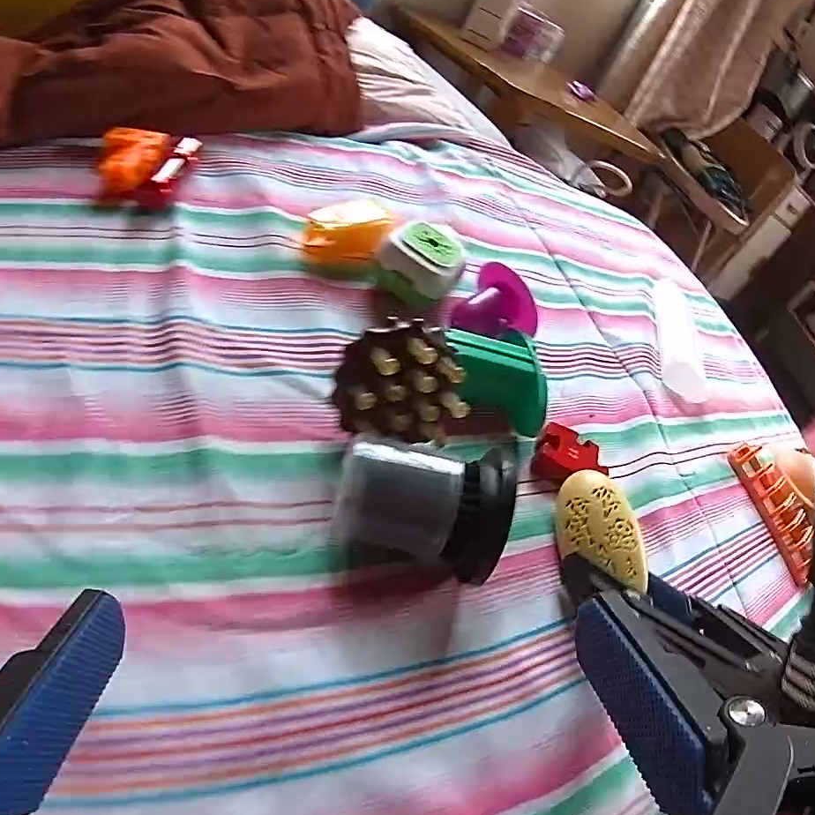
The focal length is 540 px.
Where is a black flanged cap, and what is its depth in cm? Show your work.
Location: (477, 541)
Edges: (463, 582), (502, 449)
Apparent size = √((502 - 463)² + (582 - 449)²) = 139 px
Actual size ≈ 5.6 cm
Depth = focal length · actual size / apparent size = 540 · 5.6 / 139 = 21.8 cm
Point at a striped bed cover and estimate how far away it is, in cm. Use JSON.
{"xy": [320, 759], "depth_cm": 16.6}
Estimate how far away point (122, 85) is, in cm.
30.3
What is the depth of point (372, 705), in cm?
18.6
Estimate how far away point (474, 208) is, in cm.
44.0
